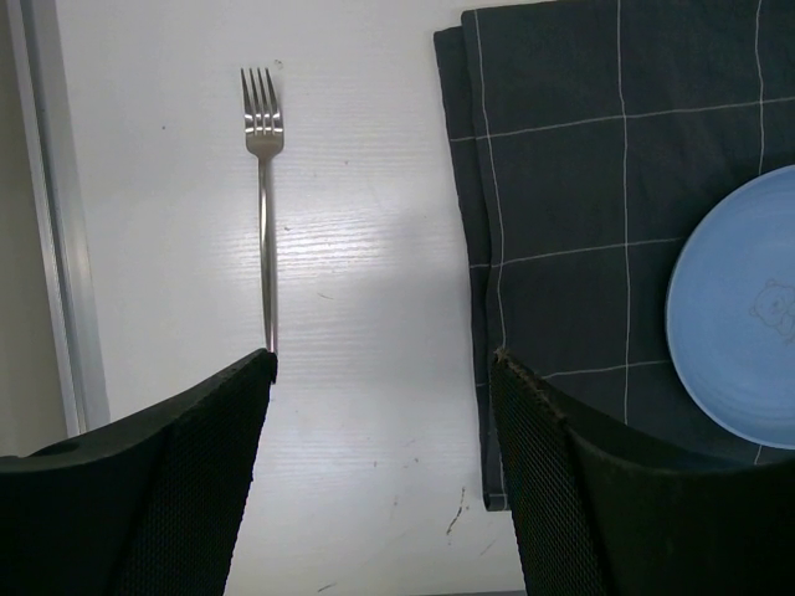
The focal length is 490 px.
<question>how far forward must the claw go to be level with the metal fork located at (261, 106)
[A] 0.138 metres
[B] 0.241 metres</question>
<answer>[B] 0.241 metres</answer>
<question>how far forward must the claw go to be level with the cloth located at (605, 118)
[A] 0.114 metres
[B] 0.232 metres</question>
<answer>[B] 0.232 metres</answer>
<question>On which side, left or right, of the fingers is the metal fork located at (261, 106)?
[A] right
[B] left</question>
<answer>[B] left</answer>
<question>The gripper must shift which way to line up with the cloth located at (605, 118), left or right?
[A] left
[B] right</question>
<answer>[B] right</answer>
